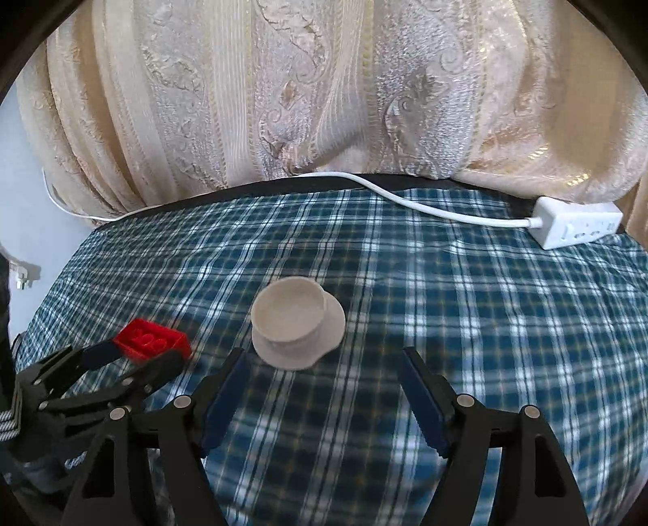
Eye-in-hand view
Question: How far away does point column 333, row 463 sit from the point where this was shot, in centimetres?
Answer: The camera sees point column 333, row 463 at a depth of 10.7 cm.

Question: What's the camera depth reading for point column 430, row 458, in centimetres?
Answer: The z-distance from the camera to point column 430, row 458 is 9.8 cm.

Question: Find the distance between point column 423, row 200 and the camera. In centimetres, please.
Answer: The z-distance from the camera to point column 423, row 200 is 24.5 cm.

